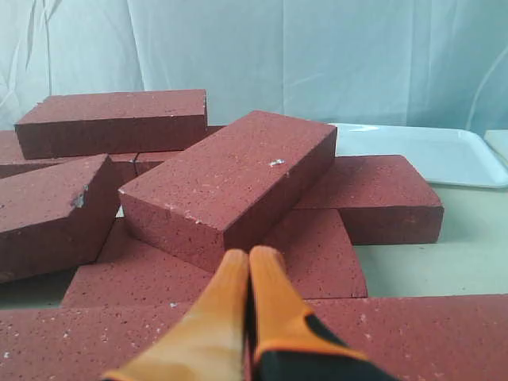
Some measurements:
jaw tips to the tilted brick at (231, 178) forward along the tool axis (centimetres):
23.4
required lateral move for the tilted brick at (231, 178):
left
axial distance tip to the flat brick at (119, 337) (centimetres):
11.3
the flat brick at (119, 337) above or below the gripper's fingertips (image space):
below
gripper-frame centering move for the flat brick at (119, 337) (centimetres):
9.0 left, 12.8 down
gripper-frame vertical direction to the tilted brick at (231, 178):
down
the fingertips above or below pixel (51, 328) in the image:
above
